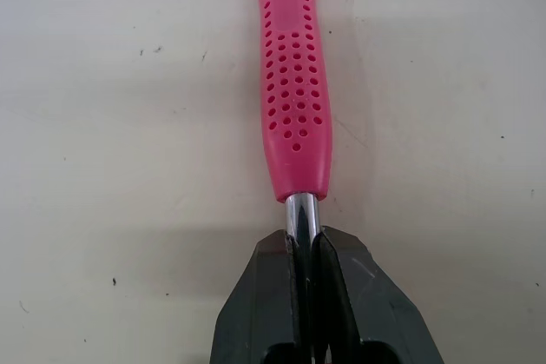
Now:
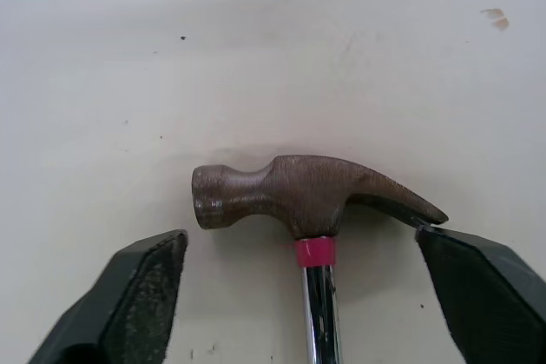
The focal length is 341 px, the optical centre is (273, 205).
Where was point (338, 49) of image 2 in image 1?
out of view
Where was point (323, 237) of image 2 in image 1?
moved
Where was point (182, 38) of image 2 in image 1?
out of view
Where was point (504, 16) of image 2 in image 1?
out of view
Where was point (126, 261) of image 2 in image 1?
on the gripper
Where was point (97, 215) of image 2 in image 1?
out of view
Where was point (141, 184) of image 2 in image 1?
out of view
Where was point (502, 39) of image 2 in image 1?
out of view
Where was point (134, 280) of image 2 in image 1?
on the gripper
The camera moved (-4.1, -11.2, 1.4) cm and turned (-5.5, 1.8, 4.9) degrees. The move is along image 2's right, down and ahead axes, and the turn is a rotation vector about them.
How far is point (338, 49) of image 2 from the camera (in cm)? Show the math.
In image 1: out of view, so can't triangulate
Estimated depth: about 12.7 cm
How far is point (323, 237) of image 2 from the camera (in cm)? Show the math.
In image 1: it moved, so can't triangulate
Estimated depth: about 10.1 cm
